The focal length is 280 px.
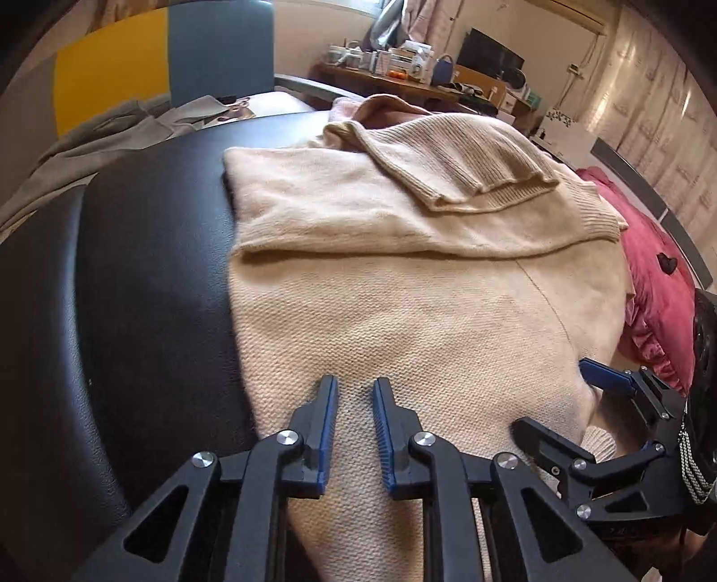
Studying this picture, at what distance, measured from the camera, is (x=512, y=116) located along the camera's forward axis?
1549 millimetres

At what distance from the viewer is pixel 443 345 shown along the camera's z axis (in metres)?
0.147

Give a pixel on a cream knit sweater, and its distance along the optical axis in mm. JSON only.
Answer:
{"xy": [403, 291], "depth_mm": 161}

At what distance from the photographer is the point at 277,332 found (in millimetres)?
131

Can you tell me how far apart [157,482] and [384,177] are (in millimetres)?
256

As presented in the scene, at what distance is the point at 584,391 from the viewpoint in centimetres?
14.8

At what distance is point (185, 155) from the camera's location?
0.259 meters

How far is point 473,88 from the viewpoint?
121.5 cm

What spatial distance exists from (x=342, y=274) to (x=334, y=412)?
3.32 inches

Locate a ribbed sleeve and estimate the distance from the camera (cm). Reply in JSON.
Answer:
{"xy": [448, 148], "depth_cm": 22.9}

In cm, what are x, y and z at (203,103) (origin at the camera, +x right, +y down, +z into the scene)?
(-39.6, -55.5, 49.8)

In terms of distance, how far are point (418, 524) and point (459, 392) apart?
0.234ft

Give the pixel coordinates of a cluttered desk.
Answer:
(403, 67)

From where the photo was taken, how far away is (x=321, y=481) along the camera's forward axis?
0.067 m

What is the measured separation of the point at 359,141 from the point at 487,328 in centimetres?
21.0

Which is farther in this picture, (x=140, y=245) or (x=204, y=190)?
(x=204, y=190)

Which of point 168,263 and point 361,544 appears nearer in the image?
point 361,544

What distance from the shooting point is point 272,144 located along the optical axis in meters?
0.298

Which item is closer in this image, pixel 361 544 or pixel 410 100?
pixel 361 544

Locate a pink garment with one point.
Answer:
[654, 278]

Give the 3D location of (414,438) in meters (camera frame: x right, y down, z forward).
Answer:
(0.020, 0.040, 0.079)
